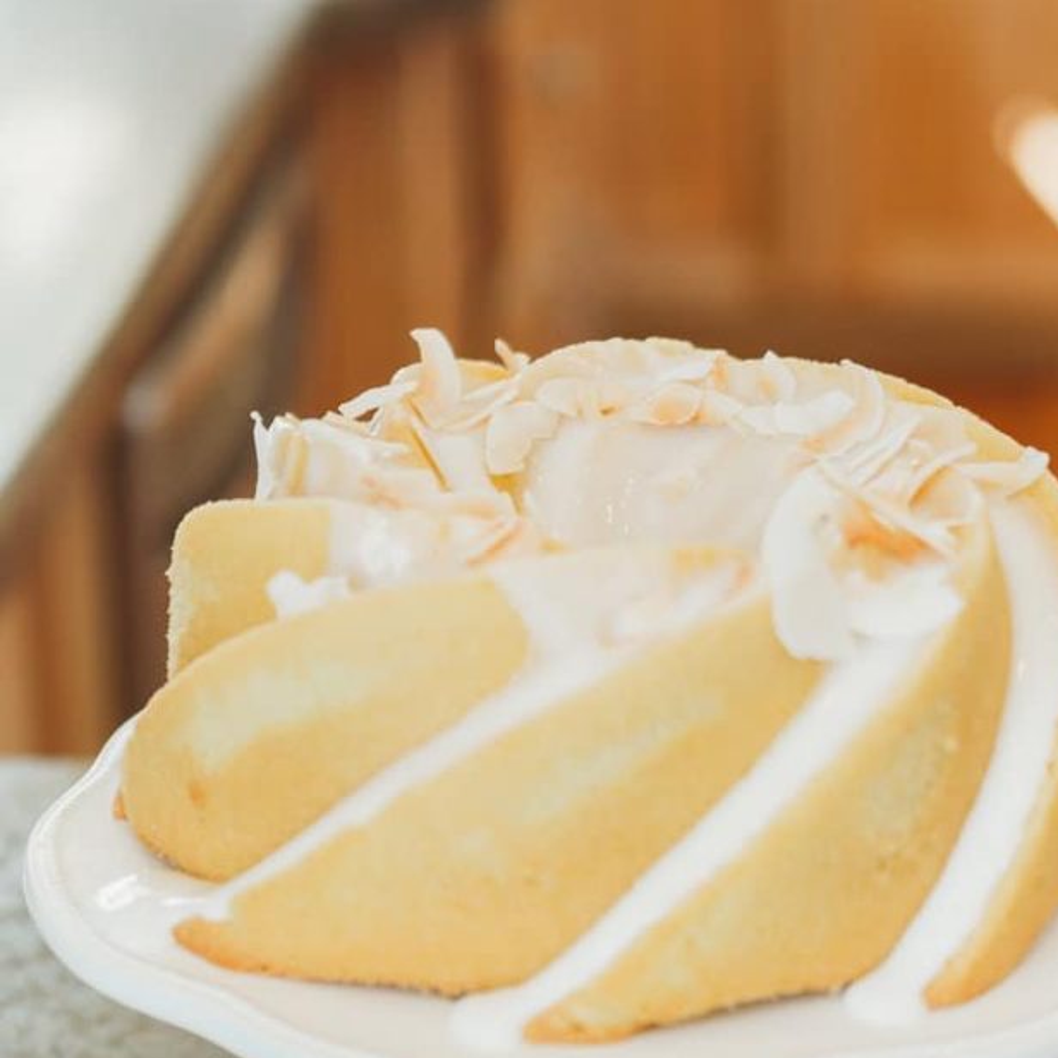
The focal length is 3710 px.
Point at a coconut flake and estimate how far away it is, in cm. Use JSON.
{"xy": [437, 378], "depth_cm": 94.7}
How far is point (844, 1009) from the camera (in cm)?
85.0
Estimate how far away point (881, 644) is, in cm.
86.6
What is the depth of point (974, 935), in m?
0.855
